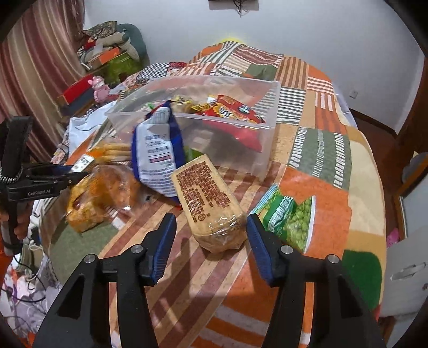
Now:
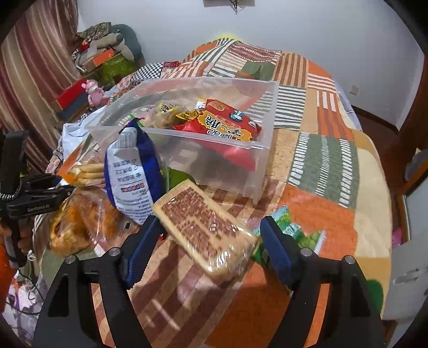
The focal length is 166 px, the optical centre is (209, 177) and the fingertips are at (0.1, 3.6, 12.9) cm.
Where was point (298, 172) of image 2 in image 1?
[297, 157]
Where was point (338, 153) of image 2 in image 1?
[333, 143]
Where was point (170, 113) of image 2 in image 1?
[186, 105]
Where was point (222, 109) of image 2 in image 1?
[233, 103]
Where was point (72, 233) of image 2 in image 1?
[92, 205]
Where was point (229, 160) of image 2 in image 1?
[240, 142]
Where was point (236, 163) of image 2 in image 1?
[245, 145]
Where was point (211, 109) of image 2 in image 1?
[223, 102]
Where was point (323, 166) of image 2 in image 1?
[319, 153]
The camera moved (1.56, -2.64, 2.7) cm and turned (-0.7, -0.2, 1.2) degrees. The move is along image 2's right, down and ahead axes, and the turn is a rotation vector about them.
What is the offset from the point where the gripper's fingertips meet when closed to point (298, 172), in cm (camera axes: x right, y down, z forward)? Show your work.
Match in image 1: (297, 157)
Lens distortion: too large to triangulate
Estimated depth ~ 17.2 cm
Right of the camera ~ 10.3 cm
Down from the camera ~ -0.6 cm
From the fingertips = (right, down, depth) - fingertips = (10.3, -0.6, 17.2) - (0.1, 3.6, 12.9) = (10.2, -4.2, 4.3) cm
Would the fingertips close on that exact spot? no
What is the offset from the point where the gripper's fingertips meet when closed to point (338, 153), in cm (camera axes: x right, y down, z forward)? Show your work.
Match in image 1: (333, 143)
Lens distortion: too large to triangulate
Estimated depth ~ 17.4 cm
Right of the camera ~ 17.8 cm
Down from the camera ~ -3.4 cm
From the fingertips = (right, down, depth) - fingertips = (17.8, -3.4, 17.4) - (0.1, 3.6, 12.9) = (17.7, -7.0, 4.5) cm
Would the fingertips close on that exact spot? no
